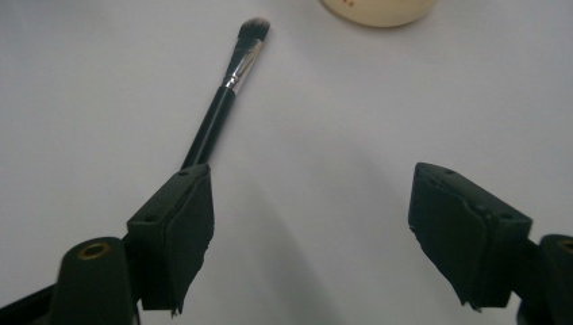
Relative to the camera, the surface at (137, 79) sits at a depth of 7.3 inches.
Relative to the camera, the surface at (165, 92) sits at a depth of 7.2 inches.
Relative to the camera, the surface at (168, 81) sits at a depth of 7.3 inches.
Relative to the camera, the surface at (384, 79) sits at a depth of 7.9 inches.
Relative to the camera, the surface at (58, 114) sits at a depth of 6.7 inches.
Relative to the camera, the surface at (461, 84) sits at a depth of 8.1 inches.
